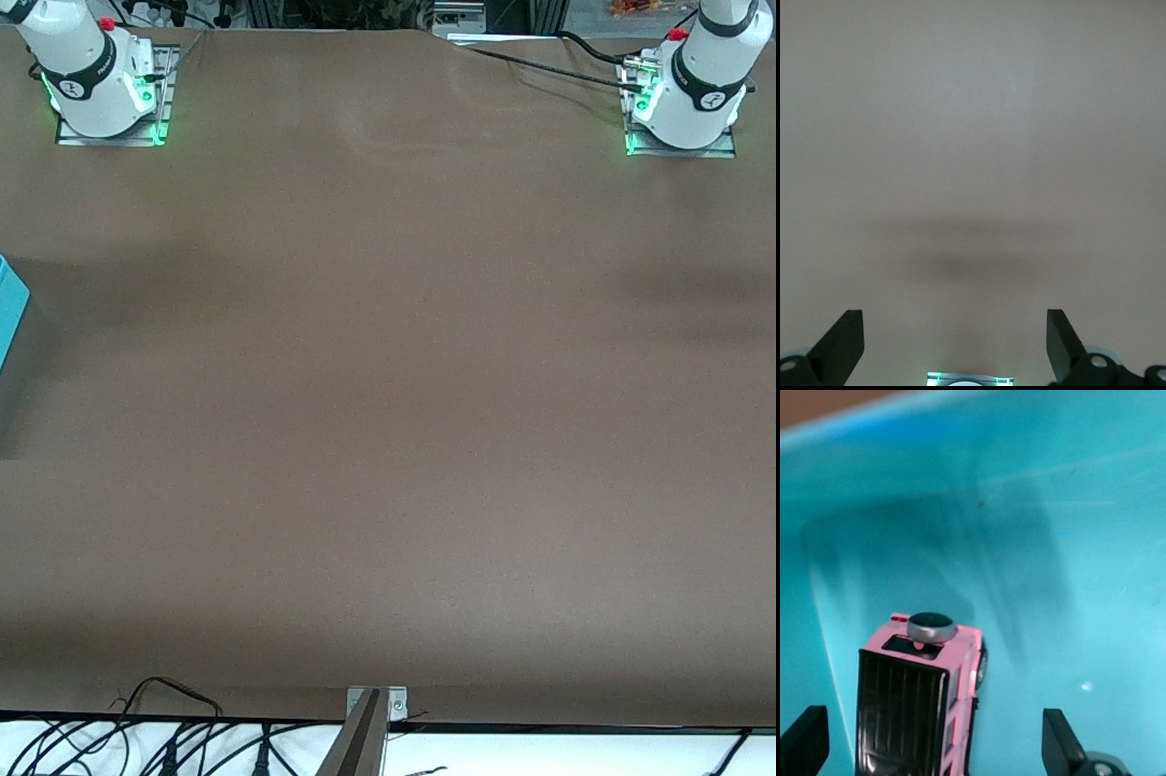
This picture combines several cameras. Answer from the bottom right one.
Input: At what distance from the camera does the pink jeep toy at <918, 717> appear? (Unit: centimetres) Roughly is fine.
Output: about 17 centimetres
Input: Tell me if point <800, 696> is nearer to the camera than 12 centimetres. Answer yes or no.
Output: no
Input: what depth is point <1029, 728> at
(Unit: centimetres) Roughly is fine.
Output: about 21 centimetres
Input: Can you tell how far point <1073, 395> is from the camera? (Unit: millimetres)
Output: about 118 millimetres
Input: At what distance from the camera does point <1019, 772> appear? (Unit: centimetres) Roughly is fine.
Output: about 22 centimetres
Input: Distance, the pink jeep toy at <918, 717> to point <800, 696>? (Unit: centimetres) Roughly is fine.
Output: about 11 centimetres
